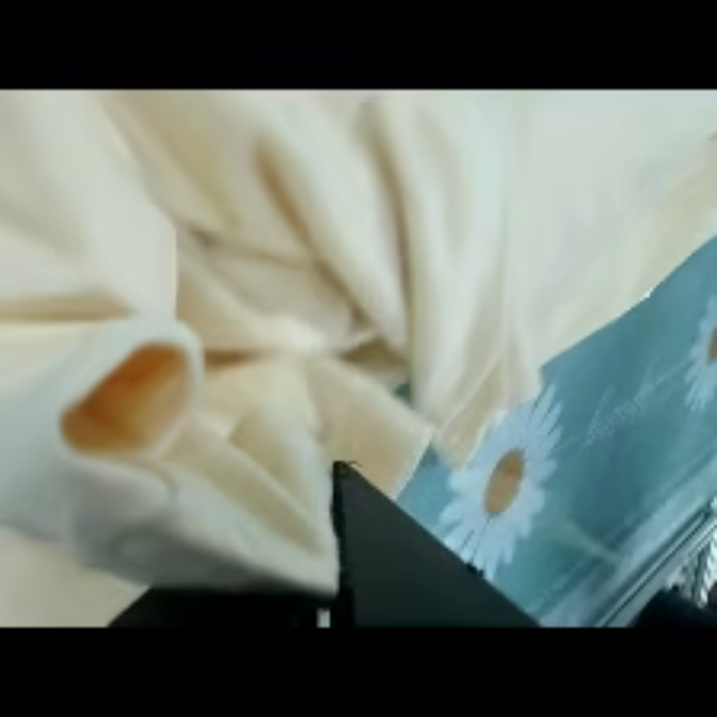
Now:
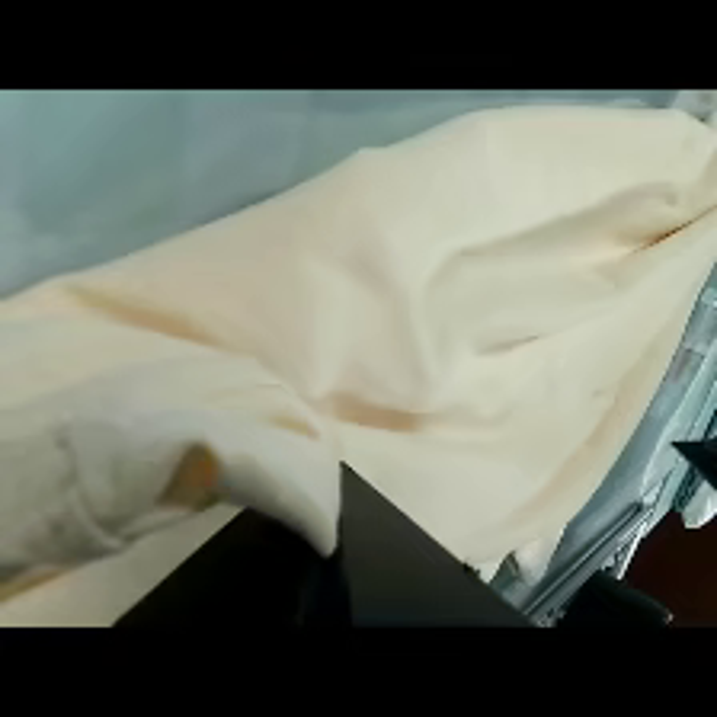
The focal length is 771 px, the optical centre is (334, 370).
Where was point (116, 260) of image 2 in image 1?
out of view
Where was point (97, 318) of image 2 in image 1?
out of view
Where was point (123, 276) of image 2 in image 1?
out of view
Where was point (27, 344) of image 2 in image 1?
out of view
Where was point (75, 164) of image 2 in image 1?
out of view
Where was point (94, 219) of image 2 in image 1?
out of view
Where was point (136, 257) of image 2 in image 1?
out of view
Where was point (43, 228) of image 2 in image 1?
out of view
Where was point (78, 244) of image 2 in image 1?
out of view
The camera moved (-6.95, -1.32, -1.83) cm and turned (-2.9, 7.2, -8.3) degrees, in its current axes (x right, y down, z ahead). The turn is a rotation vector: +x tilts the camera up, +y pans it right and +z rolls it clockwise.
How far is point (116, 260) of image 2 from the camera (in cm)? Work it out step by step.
Same point in image 1: out of view, so can't triangulate
Depth ≈ 18.1 cm
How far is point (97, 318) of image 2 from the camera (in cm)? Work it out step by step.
Same point in image 1: out of view, so can't triangulate
Depth ≈ 17.9 cm
